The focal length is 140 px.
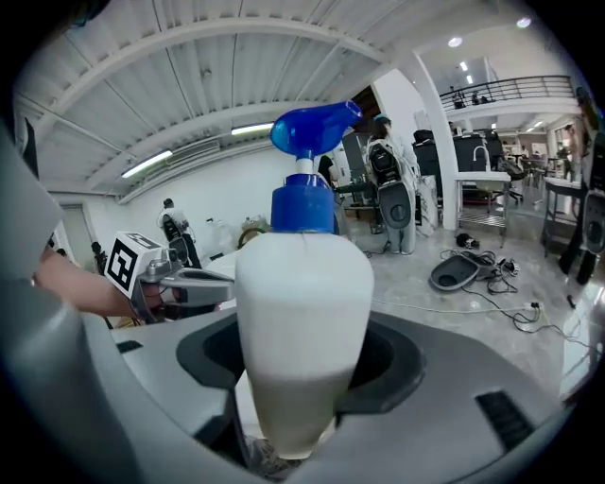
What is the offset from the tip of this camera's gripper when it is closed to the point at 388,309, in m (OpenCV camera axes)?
(0.715, 0.521, 0.873)

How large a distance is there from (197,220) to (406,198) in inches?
190.71

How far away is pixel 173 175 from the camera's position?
9.951 feet

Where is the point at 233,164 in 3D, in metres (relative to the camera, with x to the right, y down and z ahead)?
(-2.028, -2.225, 3.810)

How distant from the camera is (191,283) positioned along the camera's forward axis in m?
0.162

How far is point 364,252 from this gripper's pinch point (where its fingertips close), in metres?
1.993

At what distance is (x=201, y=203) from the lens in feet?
12.164

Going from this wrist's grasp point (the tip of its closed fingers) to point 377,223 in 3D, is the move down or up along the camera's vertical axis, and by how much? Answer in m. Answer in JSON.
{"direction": "up", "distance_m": 0.321}

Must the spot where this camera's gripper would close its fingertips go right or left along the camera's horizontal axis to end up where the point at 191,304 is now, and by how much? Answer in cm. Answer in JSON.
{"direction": "left", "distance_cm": 14.3}

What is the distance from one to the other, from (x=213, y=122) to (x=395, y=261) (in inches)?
150.43

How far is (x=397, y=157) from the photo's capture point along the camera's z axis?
1.046 m

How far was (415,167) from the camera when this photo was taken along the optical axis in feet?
3.516

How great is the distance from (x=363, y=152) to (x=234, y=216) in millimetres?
3883

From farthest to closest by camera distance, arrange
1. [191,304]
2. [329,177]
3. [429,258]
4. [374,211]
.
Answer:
[374,211], [329,177], [429,258], [191,304]

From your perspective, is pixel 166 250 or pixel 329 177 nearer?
pixel 166 250

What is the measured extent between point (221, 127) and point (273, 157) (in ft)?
6.121

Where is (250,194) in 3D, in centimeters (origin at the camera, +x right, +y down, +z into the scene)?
(-153.3, -135.6, 413.2)

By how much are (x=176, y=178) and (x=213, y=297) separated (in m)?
5.128

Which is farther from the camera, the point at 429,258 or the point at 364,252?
the point at 364,252

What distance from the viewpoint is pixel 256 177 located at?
4.109 metres

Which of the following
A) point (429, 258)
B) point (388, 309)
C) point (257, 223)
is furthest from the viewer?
point (257, 223)

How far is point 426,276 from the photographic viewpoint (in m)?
1.091

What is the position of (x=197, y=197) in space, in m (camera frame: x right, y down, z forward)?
(-3.062, -1.234, 3.626)

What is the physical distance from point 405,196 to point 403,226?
0.295 metres

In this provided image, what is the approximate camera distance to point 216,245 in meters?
4.044

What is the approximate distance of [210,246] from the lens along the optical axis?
3978 mm

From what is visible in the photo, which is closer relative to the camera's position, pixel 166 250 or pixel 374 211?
pixel 166 250
